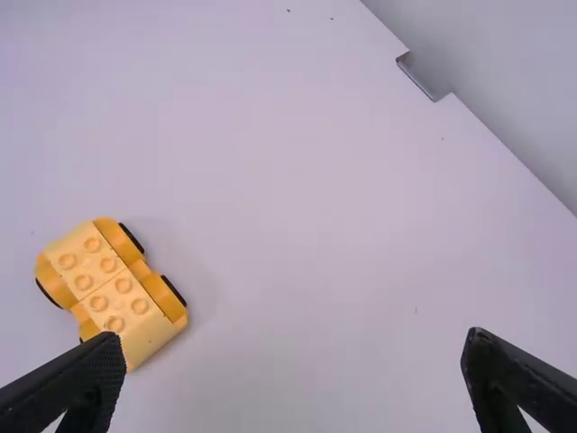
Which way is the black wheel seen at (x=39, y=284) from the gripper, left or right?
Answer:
left
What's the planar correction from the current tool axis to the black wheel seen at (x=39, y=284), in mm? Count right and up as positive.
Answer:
[-151, -53]
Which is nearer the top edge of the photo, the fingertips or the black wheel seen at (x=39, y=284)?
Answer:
the black wheel seen at (x=39, y=284)
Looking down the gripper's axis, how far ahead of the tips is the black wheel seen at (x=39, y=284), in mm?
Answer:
101
